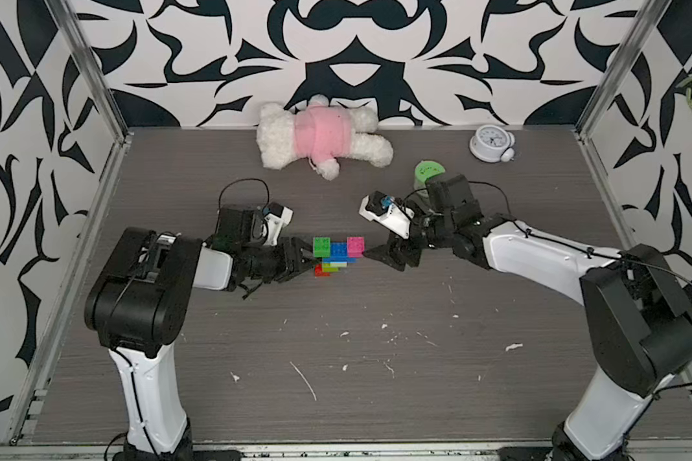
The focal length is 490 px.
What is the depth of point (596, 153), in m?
1.247
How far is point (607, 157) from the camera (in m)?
1.202
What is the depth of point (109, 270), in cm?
55.2
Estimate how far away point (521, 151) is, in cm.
116.2
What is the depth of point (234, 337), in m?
0.895
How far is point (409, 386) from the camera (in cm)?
84.9
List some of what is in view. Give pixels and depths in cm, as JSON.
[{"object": "white alarm clock", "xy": [491, 142], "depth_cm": 116.0}, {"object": "white teddy bear pink shirt", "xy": [322, 132], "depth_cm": 109.5}]
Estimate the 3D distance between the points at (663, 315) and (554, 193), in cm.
64.8
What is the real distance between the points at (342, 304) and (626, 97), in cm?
80.8
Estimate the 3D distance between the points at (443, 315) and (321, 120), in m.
0.491
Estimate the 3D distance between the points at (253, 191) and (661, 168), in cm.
82.6
